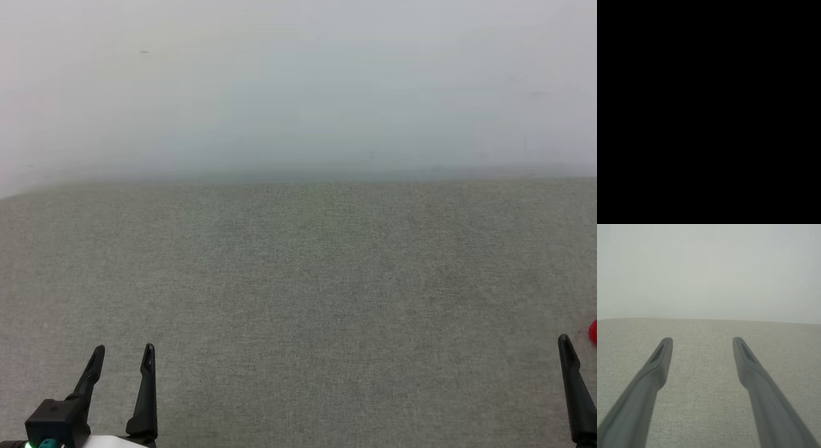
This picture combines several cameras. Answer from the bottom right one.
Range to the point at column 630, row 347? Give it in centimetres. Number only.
35.3
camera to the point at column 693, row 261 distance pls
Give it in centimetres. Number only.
57.6
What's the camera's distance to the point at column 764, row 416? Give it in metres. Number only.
0.063
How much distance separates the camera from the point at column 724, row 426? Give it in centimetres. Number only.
21.1
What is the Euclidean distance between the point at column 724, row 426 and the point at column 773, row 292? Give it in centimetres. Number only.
59.2
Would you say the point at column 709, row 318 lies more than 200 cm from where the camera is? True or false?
False
